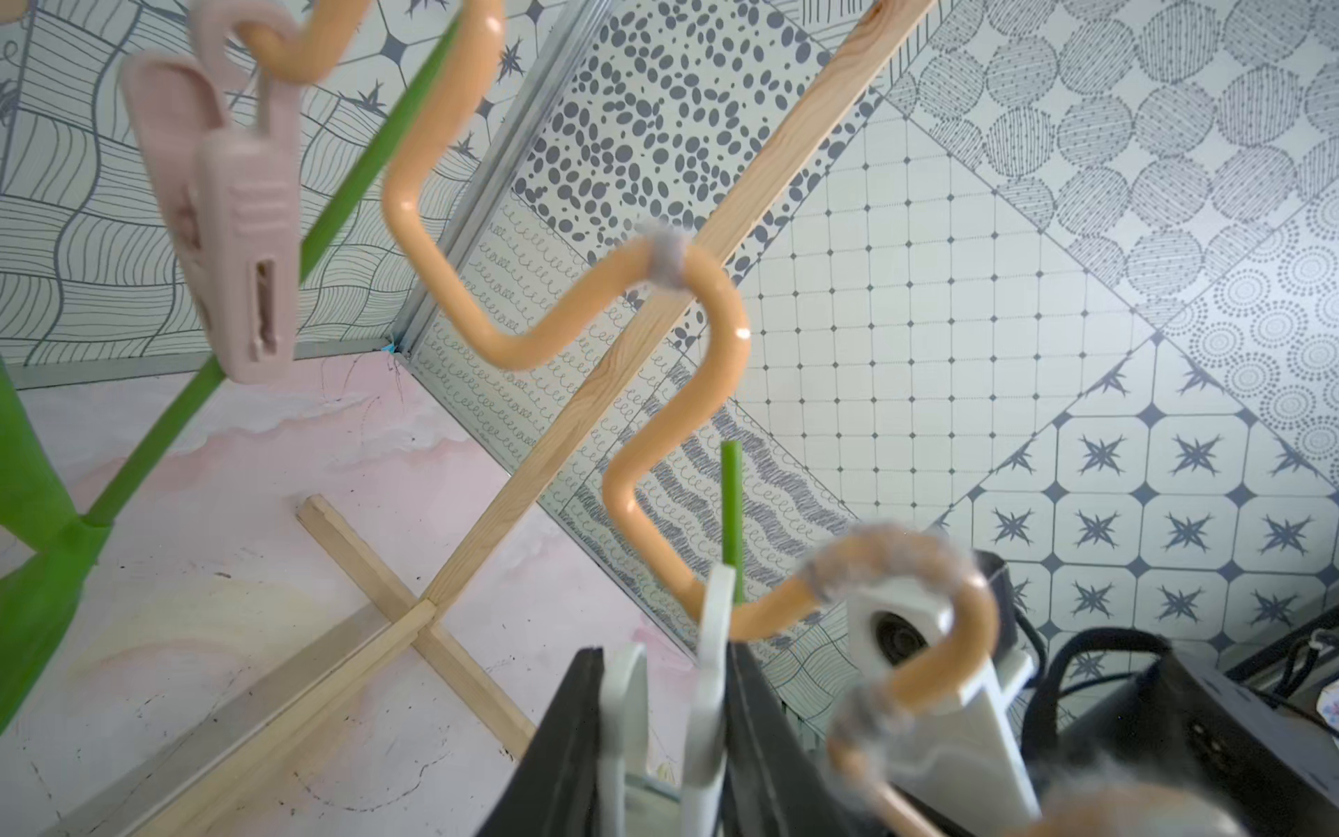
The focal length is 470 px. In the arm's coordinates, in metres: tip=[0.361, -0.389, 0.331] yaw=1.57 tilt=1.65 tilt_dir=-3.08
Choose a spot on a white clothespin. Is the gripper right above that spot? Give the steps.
White clothespin: pixel (713, 622)
Going straight down, the gripper lands at: (660, 673)
Error right in the picture ~ -0.002 m
Error up in the picture ~ -0.004 m
Picture right, in the arm's axes = (cos(yaw), sin(yaw)) = (cos(1.57), sin(1.57)) = (0.001, 1.000)
Picture up, in the arm's axes = (-sin(yaw), cos(yaw)) = (-1.000, 0.001)
Move = error right * picture right + error up * picture up = -0.002 * (0.001, 1.000) + (-0.004) * (-1.000, 0.001) = (0.004, -0.002) m
New position = tip + move = (0.361, -0.389) + (0.004, -0.002) = (0.365, -0.391) m
Distance to move = sqrt(0.004**2 + (-0.002)**2) = 0.004 m
Lined up (within 0.02 m)? 0.004 < 0.02, so yes
